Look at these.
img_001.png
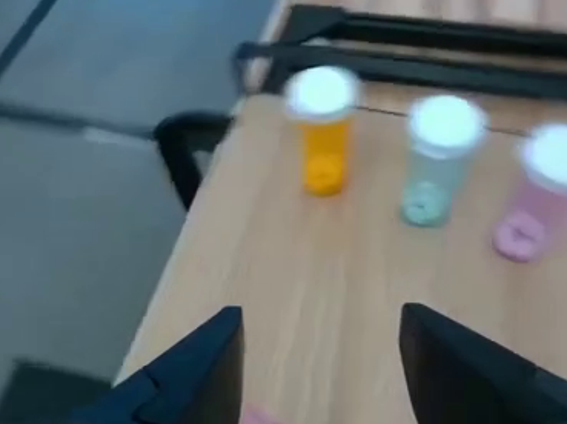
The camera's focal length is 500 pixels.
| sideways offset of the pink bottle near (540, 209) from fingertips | Right by 3.7 inches |
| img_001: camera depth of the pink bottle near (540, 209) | 7.7 inches |
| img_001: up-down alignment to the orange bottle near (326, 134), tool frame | Up by 1.0 inches |
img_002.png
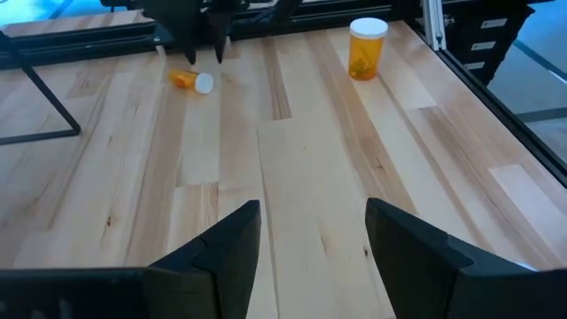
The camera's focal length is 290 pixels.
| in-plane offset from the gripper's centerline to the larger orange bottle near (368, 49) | Right by 3.6 inches, then up by 2.6 inches |
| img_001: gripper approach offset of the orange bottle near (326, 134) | 4.6 inches |
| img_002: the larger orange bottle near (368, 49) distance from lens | 14.0 inches |
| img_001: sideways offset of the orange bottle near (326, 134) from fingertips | Right by 0.4 inches |
